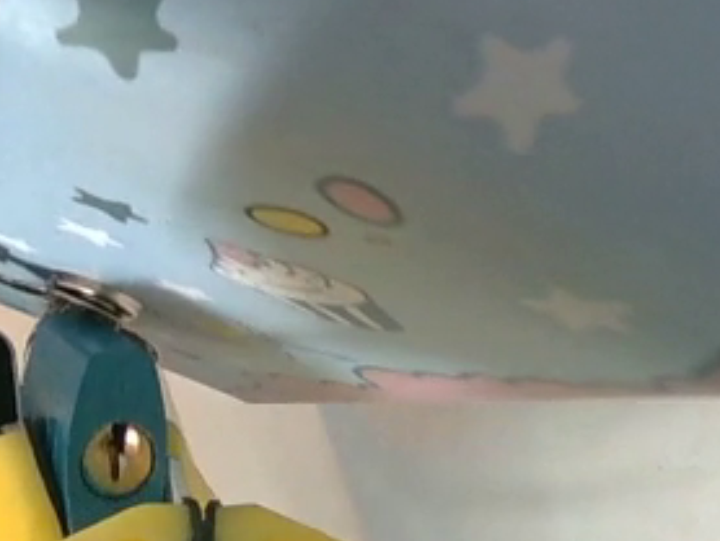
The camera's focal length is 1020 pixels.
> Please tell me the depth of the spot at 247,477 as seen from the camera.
Estimated at 0.599 m.
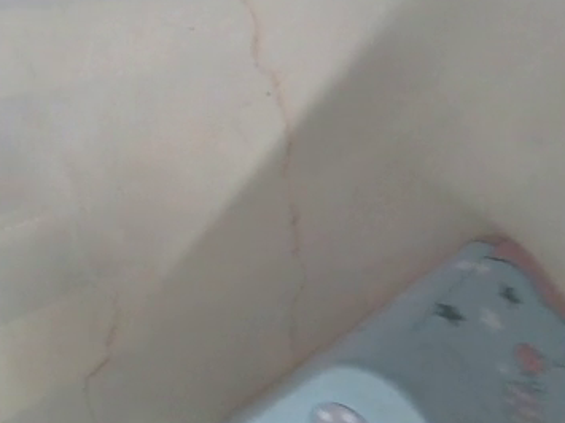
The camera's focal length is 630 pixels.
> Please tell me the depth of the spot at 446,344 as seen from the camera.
Estimated at 0.122 m.
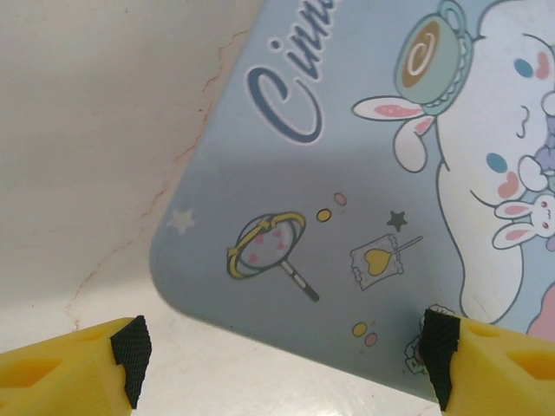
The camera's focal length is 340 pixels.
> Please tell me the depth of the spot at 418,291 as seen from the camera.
Estimated at 0.107 m.
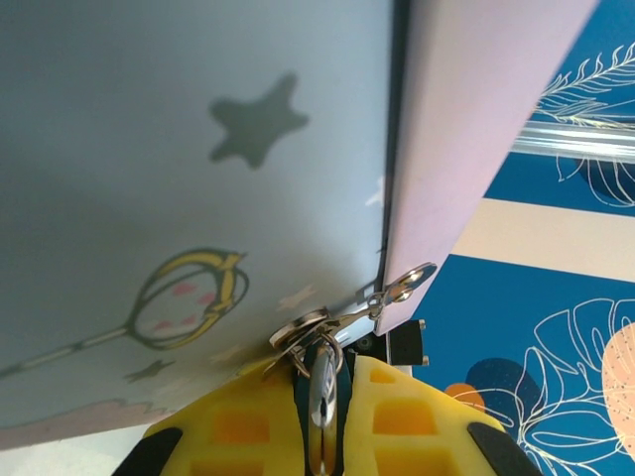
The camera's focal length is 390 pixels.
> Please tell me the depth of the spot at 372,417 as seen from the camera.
Estimated at 0.066 m.
